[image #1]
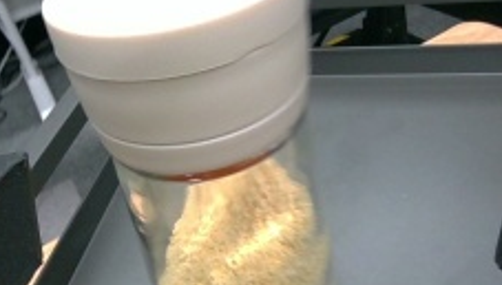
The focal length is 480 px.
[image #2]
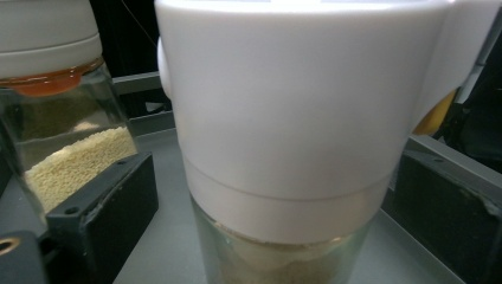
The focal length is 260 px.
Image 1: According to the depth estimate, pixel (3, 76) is 7ft from the camera.
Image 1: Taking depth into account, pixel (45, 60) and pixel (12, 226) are 8ft apart.
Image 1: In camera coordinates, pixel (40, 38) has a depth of 7ft.
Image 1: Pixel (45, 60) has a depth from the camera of 7ft.
